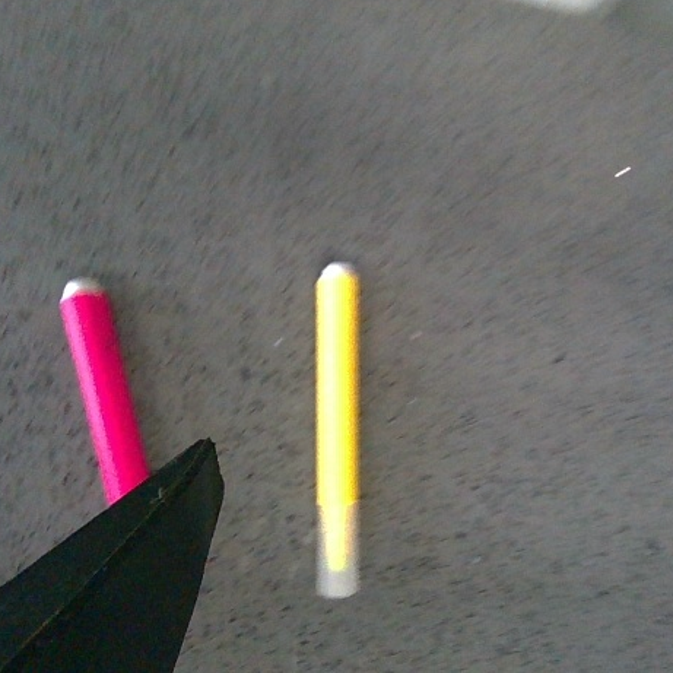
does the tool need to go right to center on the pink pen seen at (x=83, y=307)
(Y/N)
N
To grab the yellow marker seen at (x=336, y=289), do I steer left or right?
I'm going with left.
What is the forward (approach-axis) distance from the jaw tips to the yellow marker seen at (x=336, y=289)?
Around 0.139 m to go.
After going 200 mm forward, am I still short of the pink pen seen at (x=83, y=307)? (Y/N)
N
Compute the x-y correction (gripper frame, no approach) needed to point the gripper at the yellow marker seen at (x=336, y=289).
Move the gripper 0.036 m to the left and 0.035 m down.
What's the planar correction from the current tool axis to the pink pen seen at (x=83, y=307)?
In the gripper's frame, pointing the fingers straight at the pink pen seen at (x=83, y=307) calls for a shift of 0.130 m to the left and 0.033 m down.
